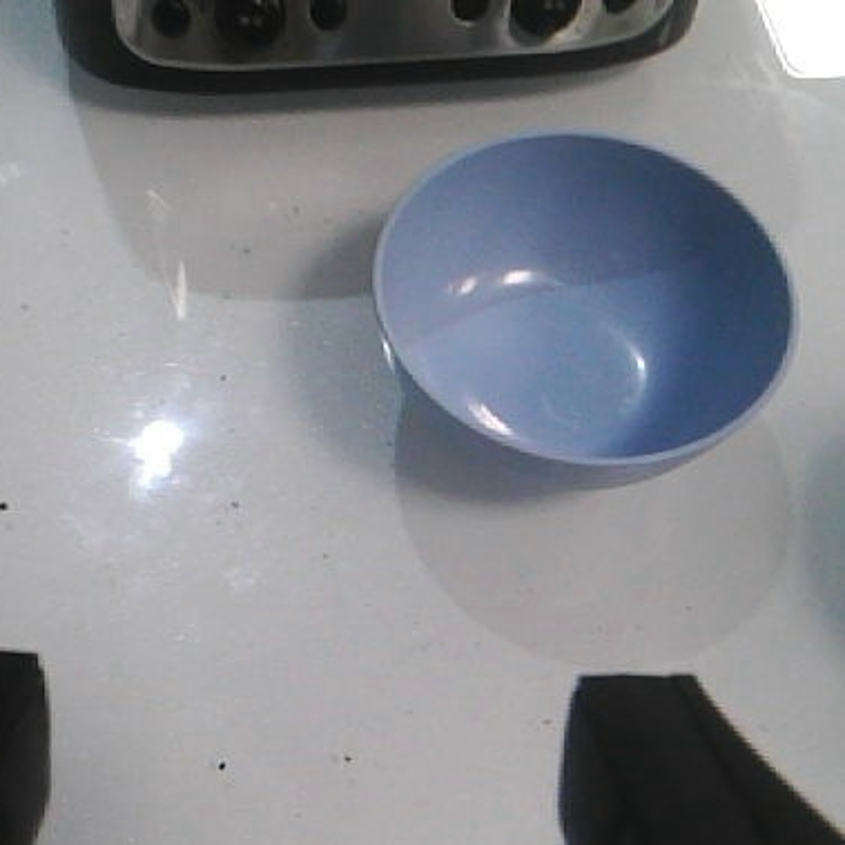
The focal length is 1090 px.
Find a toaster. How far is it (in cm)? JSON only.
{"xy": [137, 43], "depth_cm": 42.1}
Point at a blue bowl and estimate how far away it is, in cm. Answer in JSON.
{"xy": [578, 295], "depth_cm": 40.4}
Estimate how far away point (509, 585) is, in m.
0.359
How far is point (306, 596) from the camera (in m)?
0.356
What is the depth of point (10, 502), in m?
0.369
